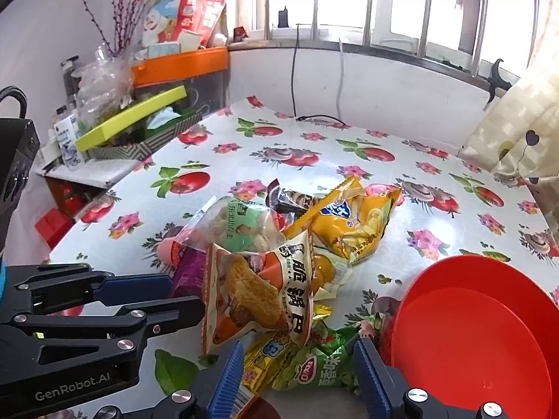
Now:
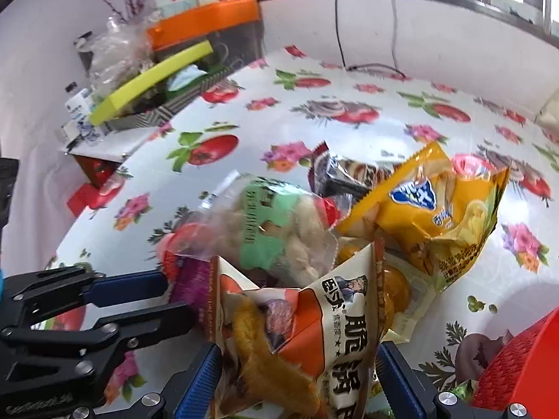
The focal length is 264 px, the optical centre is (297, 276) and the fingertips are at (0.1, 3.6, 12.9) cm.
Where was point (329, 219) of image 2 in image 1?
[280, 225]
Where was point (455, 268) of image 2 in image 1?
[362, 250]
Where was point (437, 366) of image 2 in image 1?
[358, 315]
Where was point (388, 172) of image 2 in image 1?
[320, 199]
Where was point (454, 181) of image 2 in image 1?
[362, 200]
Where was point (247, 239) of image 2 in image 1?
[228, 235]
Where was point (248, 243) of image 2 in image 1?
[229, 238]
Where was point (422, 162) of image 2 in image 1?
[342, 190]
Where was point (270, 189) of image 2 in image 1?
[244, 205]
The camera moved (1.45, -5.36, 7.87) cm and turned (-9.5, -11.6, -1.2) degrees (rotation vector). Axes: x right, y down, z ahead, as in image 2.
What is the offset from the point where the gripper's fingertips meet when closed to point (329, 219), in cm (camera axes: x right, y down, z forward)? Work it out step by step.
Match in image 1: (280, 225)
Lens distortion: small
With the camera's turn undone = (280, 225) rotated by (9.5, 11.6, 1.2) degrees = (336, 177)
Disparity in y = 177 - 219 = -42 px
Pixels from centre = 177 - 276 = -99 px
Depth = (focal length * move down - pixels from centre * move ahead) / disparity = (264 * (-5.36) - (-99) * 7.87) / (-42) = (-1415.04 - (-779.13)) / (-42) = -635.91 / (-42) = 15.1 cm
Right of the camera = (x - centre x) * depth / focal length = (329 - 297) * 15.1 / 264 = 1.8 cm
Down from the camera = (y - centre y) * depth / focal length = (219 - 276) * 15.1 / 264 = -3.3 cm
Offset = (right, down, depth) - fingertips = (1.8, -3.3, 15.1) - (0.1, 3.6, 12.9) = (1.7, -6.9, 2.2) cm
Between the fingers? no
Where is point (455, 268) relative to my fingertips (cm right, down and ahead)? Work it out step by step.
Match in image 1: (362, 250)
Lens distortion: significant, but it mostly cancels in the depth
With the camera's turn undone = (362, 250) rotated by (9.5, 11.6, 1.2) degrees = (427, 203)
Disparity in y = 203 - 268 = -65 px
Pixels from centre = 203 - 276 = -73 px
Depth = (focal length * move down - pixels from centre * move ahead) / disparity = (264 * (-5.36) - (-73) * 7.87) / (-65) = (-1415.04 - (-574.51)) / (-65) = -840.53 / (-65) = 12.9 cm
Right of the camera ~ 8.8 cm
Down from the camera ~ -0.4 cm
Offset = (right, down, depth) - fingertips = (8.8, -0.4, 12.9) - (0.1, 3.6, 12.9) = (8.7, -4.0, 0.0) cm
Between the fingers? no
